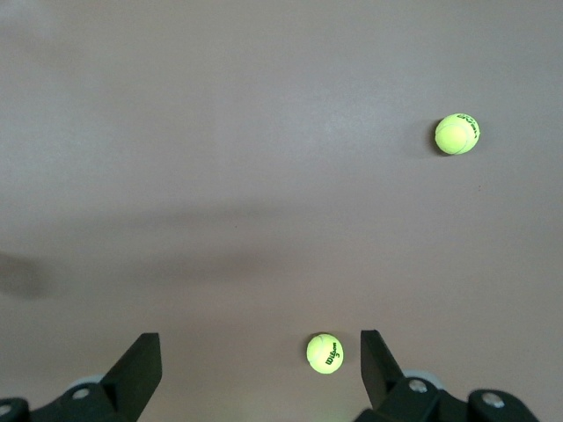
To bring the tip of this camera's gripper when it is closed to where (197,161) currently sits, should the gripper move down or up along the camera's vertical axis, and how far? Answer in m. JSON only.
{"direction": "up", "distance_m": 0.151}

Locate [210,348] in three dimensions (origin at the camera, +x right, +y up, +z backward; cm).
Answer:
(-14.5, -27.0, -67.3)

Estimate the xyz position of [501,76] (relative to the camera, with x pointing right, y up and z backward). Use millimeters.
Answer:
(377, 236, -582)

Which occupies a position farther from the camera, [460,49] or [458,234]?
[458,234]

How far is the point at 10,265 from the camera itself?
0.647m

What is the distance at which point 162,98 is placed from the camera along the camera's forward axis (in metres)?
0.593

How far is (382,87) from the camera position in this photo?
587 mm

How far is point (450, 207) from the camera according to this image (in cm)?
62.1

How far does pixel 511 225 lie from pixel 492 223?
3.6 centimetres

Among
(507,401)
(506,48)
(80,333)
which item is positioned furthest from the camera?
(80,333)

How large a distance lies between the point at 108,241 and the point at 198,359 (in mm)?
290

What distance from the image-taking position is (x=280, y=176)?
0.615m

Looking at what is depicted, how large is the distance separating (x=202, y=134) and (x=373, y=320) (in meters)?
0.474

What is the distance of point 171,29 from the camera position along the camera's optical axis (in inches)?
22.54

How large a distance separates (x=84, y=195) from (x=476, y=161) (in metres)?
0.715

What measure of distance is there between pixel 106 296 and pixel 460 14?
0.816 m

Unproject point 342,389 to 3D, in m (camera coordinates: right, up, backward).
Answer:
(0.120, -0.361, -0.687)

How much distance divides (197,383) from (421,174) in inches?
23.58

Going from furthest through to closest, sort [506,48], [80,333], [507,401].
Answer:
[80,333]
[506,48]
[507,401]

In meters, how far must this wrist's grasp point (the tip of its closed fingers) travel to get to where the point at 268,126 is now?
0.485

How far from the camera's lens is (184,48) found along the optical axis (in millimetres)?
578

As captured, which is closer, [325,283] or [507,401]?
[507,401]

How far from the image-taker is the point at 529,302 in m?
0.651

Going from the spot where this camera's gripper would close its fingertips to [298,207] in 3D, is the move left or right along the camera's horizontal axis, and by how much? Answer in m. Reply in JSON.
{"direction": "right", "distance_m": 0.038}

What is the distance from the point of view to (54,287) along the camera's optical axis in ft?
2.145

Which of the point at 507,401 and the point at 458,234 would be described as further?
the point at 458,234

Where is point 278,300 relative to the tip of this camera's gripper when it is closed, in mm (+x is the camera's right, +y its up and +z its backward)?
(1, -109, -491)
